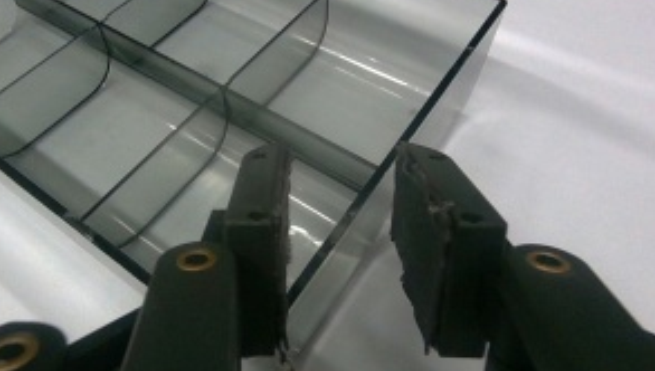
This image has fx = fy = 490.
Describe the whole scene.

A dark two-fingered gripper reaches in from the bottom of the view, with one jaw on each side of the edge of a clear, smoky-tinted container. The container is split into several empty compartments by thin transparent dividers. It rests on a plain white surface.

Estimate depth: point 92,316. I need it in mm. A rough figure will do.

Depth: 134 mm.

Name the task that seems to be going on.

Gripping a clear divided container by its edge

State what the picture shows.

The picture shows a black robot gripper with its open jaws around the side wall of an empty, transparent divided container on a white surface.

